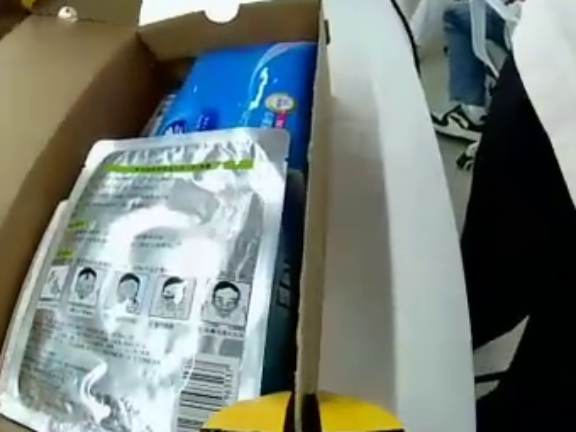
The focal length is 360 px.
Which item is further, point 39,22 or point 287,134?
point 39,22

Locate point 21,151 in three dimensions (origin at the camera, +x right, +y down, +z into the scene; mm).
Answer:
(-153, -40, 163)

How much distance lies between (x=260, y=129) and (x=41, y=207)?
131mm

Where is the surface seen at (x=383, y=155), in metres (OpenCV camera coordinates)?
(0.068, -0.044, 0.249)

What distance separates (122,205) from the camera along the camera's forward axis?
167 millimetres

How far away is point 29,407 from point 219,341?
98 millimetres

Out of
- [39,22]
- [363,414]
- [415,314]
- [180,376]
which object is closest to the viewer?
[363,414]

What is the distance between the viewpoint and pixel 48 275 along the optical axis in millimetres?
149

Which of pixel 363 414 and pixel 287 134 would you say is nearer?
pixel 363 414

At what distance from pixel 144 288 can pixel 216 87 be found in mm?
142

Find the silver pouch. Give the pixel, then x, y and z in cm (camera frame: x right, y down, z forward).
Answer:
(149, 293), at (-5.8, 3.2, 14.0)

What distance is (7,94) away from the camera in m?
0.174

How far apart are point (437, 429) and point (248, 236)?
0.131 metres

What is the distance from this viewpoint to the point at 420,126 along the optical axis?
0.262 m

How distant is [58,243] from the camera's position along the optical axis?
15.9 centimetres

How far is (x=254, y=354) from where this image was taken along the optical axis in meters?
0.123

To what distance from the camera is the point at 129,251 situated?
0.154m

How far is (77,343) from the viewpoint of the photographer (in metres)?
0.129
